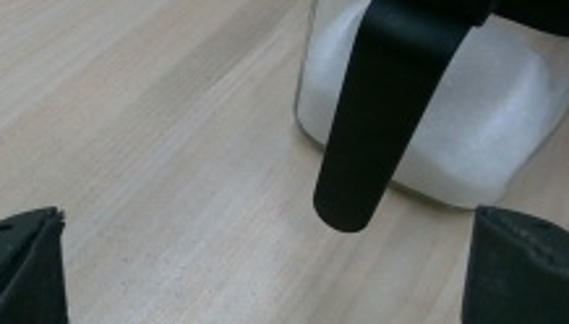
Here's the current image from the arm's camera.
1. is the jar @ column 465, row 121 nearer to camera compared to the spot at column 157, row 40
yep
